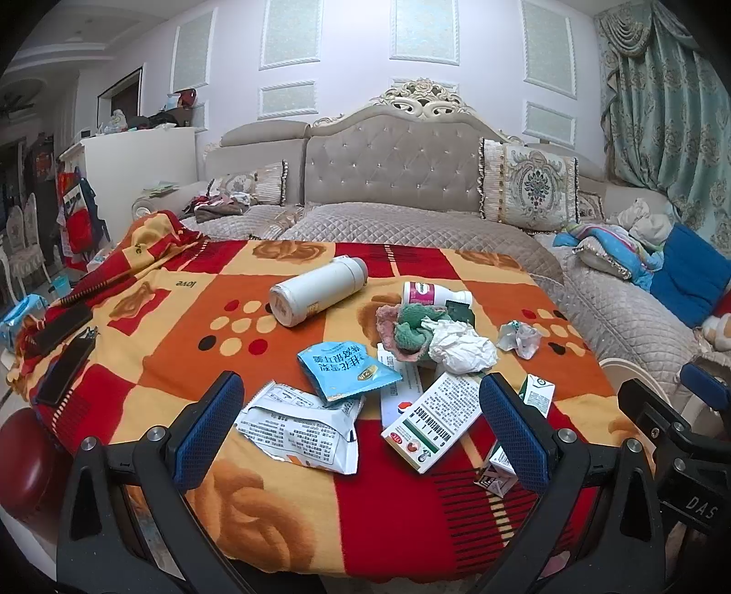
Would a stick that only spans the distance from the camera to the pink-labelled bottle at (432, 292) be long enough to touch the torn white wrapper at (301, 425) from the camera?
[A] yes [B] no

[A] yes

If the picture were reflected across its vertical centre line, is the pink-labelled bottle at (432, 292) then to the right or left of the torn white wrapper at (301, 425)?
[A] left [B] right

[A] left

